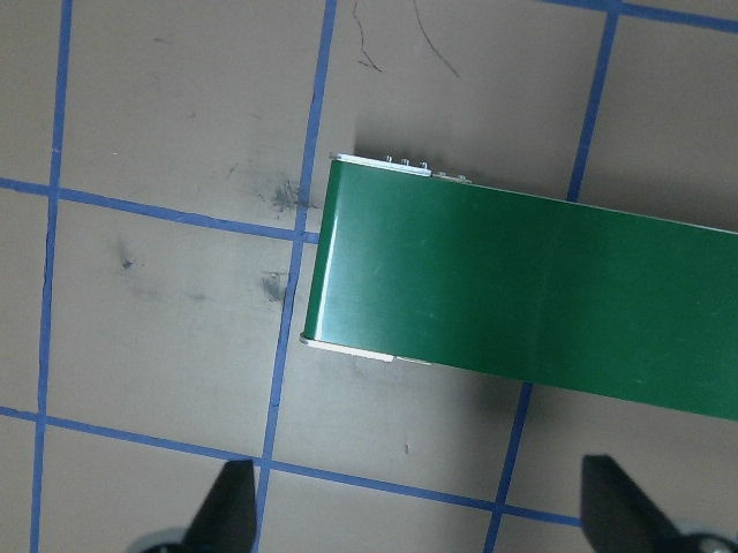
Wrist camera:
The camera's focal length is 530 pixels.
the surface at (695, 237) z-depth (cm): 41
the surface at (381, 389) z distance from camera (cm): 52
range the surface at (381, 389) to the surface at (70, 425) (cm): 33
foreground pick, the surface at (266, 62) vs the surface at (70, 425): surface at (266, 62)
